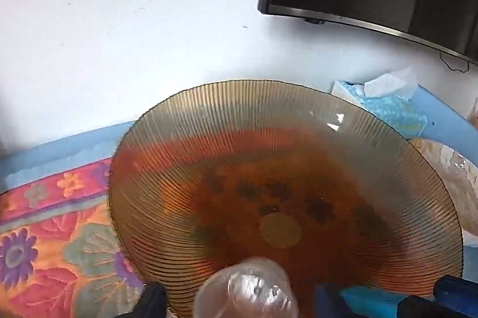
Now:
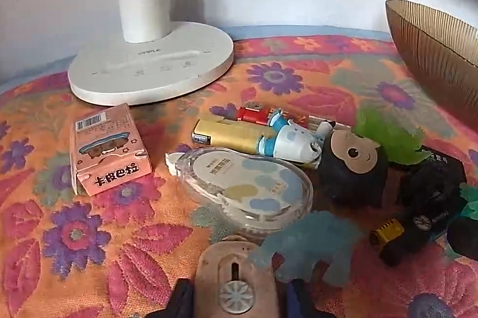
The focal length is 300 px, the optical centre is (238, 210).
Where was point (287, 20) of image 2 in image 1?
[87, 127]
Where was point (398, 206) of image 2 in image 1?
out of view
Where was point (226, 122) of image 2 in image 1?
out of view
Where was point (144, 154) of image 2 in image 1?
out of view
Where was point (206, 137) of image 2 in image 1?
out of view
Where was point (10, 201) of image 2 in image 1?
out of view
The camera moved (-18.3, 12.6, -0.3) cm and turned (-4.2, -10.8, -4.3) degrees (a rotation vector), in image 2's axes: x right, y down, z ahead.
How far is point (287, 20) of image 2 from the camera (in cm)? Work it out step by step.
Same point in image 1: (87, 127)
Lens distortion: too large to triangulate
Estimated depth: about 35.3 cm
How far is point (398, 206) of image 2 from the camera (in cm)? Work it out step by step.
Same point in image 1: out of view, so can't triangulate
Estimated depth: about 15.8 cm
